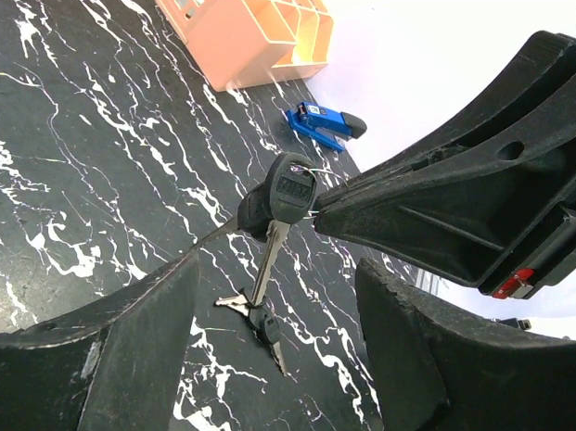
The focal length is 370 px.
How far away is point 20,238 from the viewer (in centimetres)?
20.5

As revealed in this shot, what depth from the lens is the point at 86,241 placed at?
23.4 centimetres

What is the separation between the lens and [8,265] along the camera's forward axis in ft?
0.639

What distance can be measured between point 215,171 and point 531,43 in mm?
277

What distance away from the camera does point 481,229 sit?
161 millimetres

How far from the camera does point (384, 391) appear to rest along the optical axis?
0.347ft

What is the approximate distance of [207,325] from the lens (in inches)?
10.95

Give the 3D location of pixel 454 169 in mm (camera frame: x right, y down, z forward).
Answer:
(65, -18, 143)

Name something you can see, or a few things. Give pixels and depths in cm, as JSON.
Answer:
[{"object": "black-headed key", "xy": [288, 189], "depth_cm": 14.2}]

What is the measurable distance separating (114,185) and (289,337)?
0.205 meters

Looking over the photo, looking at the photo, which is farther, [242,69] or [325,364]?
[242,69]

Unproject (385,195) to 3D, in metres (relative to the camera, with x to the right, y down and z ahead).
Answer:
(0.040, -0.008, 0.150)

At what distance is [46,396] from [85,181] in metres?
0.230

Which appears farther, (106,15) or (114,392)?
(106,15)

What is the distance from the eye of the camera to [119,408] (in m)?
0.076

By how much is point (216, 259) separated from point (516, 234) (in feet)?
0.751

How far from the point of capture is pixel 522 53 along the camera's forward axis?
0.152 meters

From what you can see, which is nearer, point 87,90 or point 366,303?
point 366,303
